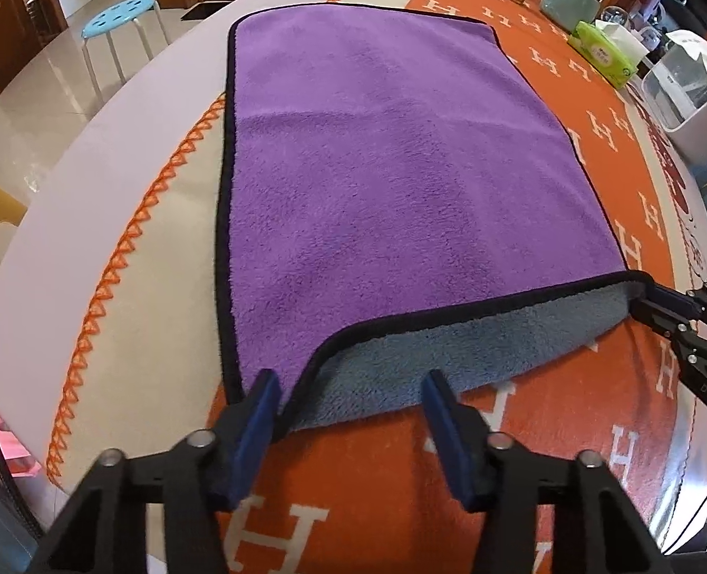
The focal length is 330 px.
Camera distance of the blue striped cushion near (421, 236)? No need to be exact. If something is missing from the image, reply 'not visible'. not visible
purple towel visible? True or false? True
